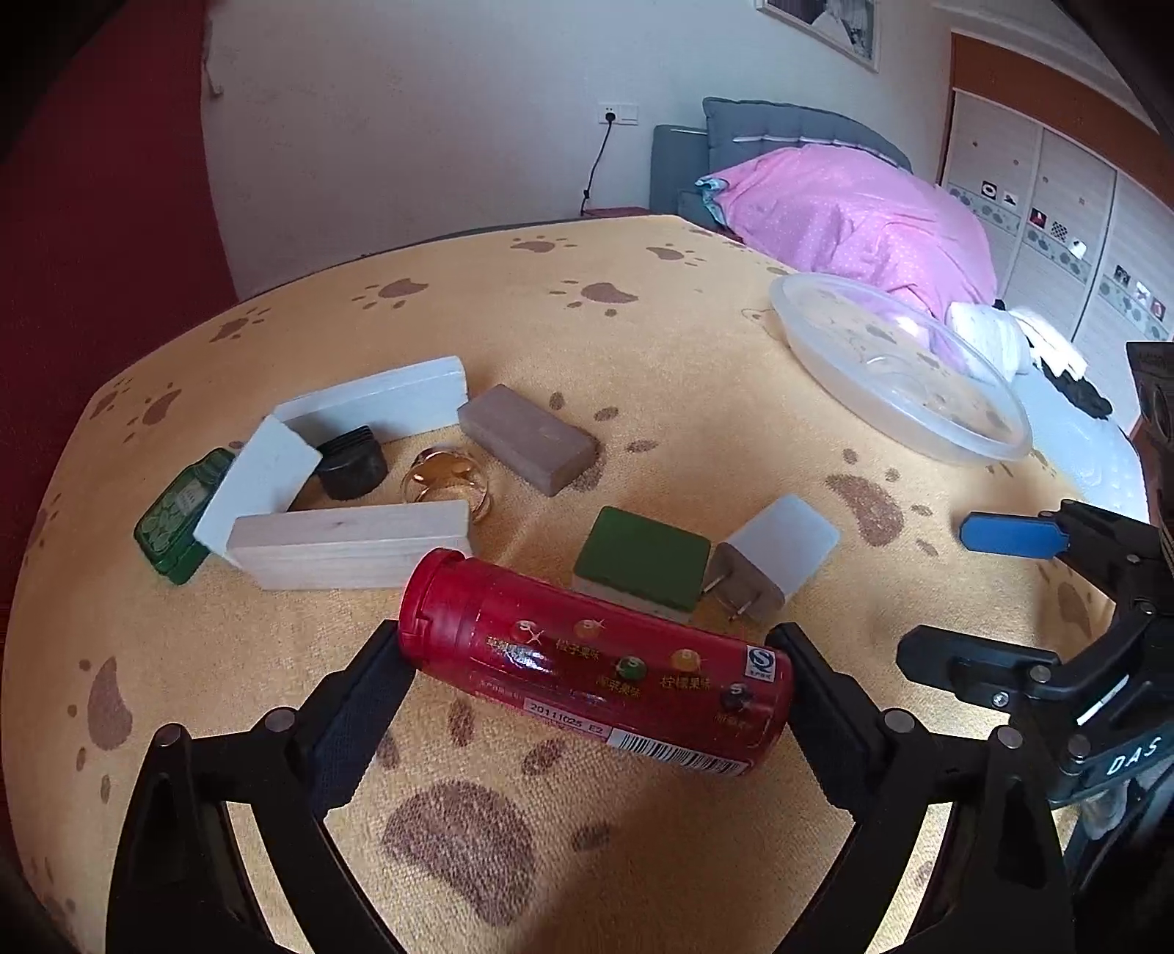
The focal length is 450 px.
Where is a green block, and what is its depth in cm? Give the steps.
Position in the image: (642, 561)
Edges: (587, 539), (702, 578)
Size in pixels = √((702 - 587)² + (578 - 539)²) = 121 px
Physical size ≈ 3.8 cm
Distance from the camera = focal length × physical size / size in pixels = 450 × 3.8 / 121 = 14.1 cm
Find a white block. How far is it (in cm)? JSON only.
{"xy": [382, 401], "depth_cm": 17.7}
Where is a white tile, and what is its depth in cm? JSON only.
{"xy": [256, 476], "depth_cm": 13.8}
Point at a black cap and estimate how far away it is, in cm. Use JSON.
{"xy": [352, 463], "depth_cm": 16.1}
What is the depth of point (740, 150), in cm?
123.8
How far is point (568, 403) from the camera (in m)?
0.218
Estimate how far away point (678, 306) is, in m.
0.309
